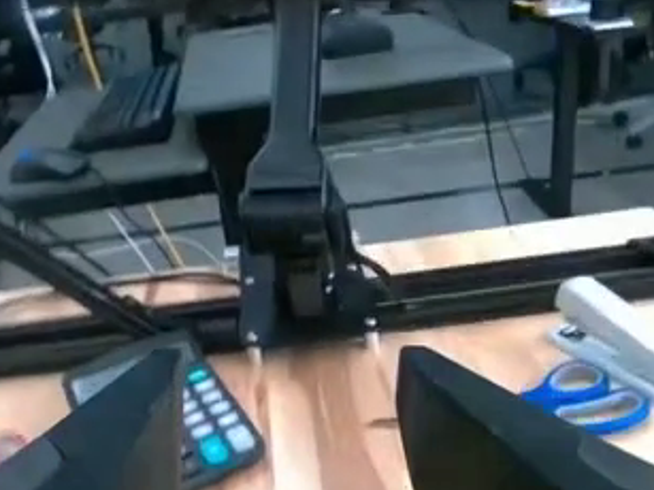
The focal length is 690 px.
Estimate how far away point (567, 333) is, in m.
0.587
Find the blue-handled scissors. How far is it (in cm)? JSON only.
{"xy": [576, 395], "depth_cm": 50.8}
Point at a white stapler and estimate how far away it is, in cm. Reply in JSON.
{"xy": [610, 339], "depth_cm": 53.7}
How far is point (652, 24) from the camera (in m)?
2.090
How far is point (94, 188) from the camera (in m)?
0.962
